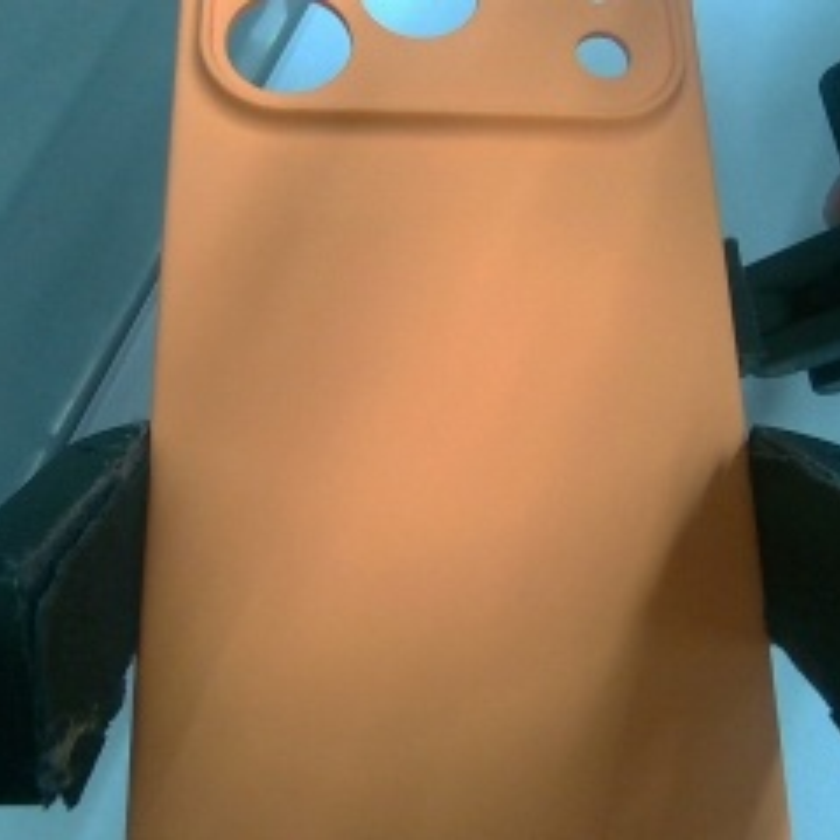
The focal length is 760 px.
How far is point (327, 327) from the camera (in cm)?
9.9
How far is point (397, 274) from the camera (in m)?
0.10
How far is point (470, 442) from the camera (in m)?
0.10
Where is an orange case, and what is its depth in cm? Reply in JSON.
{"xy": [453, 656], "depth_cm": 9.1}
